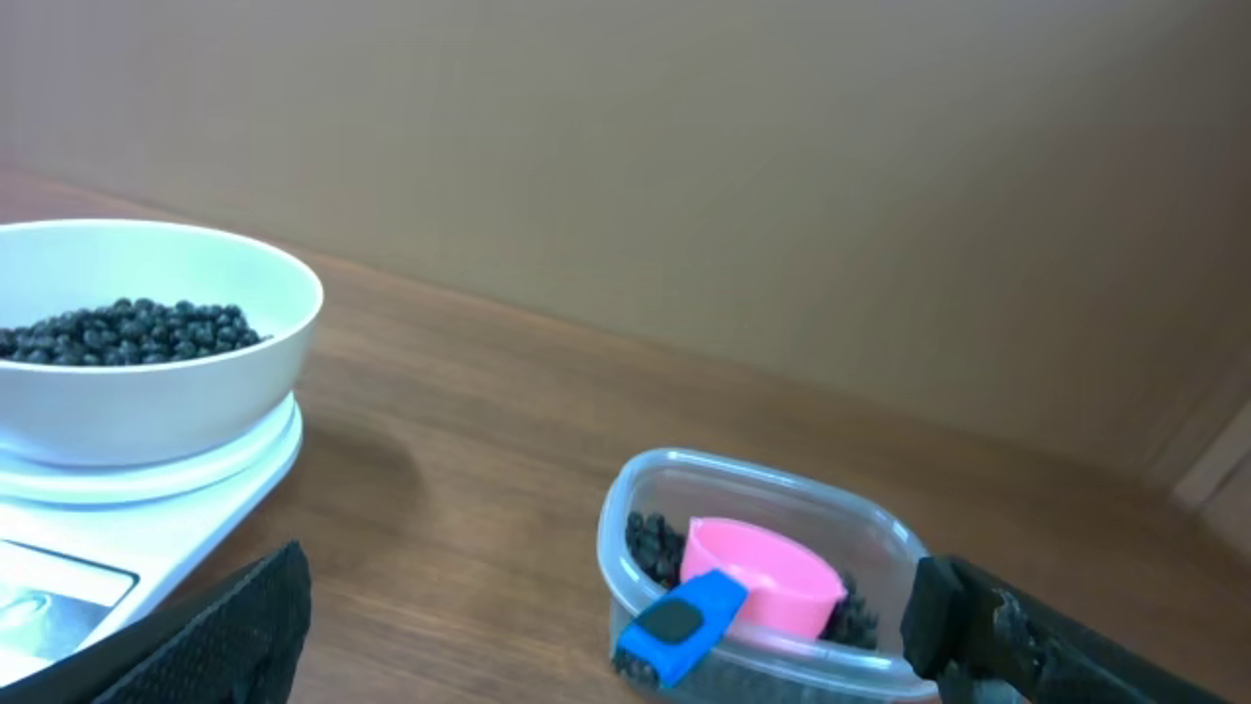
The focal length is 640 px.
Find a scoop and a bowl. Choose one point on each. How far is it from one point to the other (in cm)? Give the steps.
Scoop: at (784, 607), depth ≈ 26.4 cm
Bowl: at (88, 417), depth ≈ 24.6 cm
Difference across the image ≈ 28.9 cm
Depth difference = 26.4 - 24.6 = 1.8 cm
Total distance = √(difference across the image² + depth difference²) = √(28.9² + 1.8²) = 29.0 cm
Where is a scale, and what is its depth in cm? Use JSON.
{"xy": [110, 530], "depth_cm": 26.7}
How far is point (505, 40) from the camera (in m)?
0.545
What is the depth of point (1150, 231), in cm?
55.0
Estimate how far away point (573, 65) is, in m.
0.547
